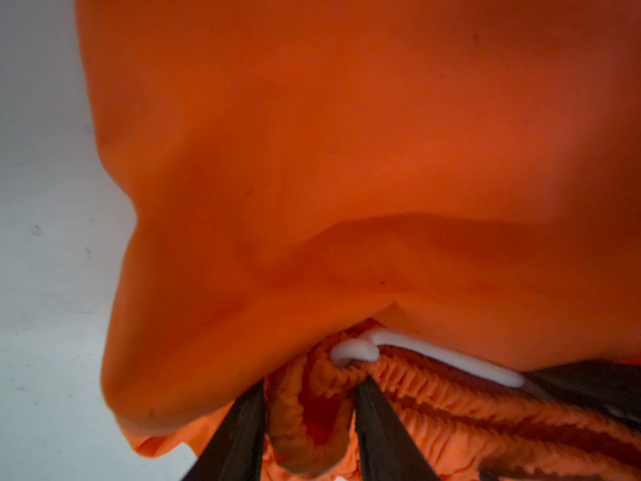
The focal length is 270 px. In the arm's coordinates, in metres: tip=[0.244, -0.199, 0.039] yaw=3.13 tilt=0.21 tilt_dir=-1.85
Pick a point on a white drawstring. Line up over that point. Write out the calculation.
White drawstring: pixel (360, 348)
Spot straight below the gripper: (313, 389)
Error right in the image ≈ 0.016 m
Error up in the image ≈ 0.017 m
Image right, in the arm's axes = (cos(yaw), sin(yaw)) = (cos(3.13), sin(3.13)) = (-1.000, 0.012)
Image up, in the arm's axes = (-sin(yaw), cos(yaw)) = (-0.012, -1.000)
Move = error right * image right + error up * image up = 0.016 * (-1.000, 0.012) + 0.017 * (-0.012, -1.000) = (-0.016, -0.017) m
Target = tip + move = (0.244, -0.199) + (-0.016, -0.017) = (0.228, -0.216) m
Length of the move = sqrt((-0.016)^2 + (-0.017)^2) = 0.023 m
Lined up to begin with (within 0.02 m)? 0.023 >= 0.02, so no
